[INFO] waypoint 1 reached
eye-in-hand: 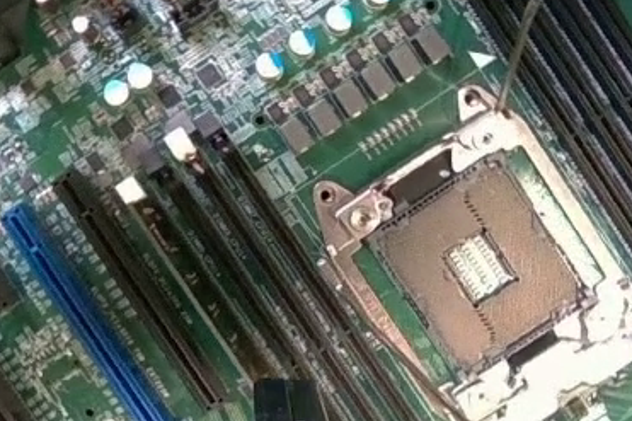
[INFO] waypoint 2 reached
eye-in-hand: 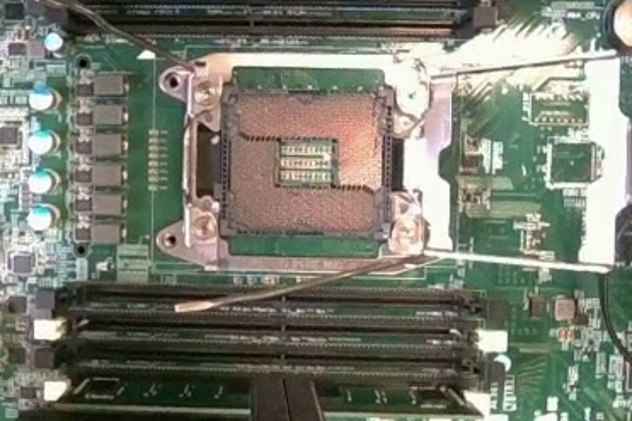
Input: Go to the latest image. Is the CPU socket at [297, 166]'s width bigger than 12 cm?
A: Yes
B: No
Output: B
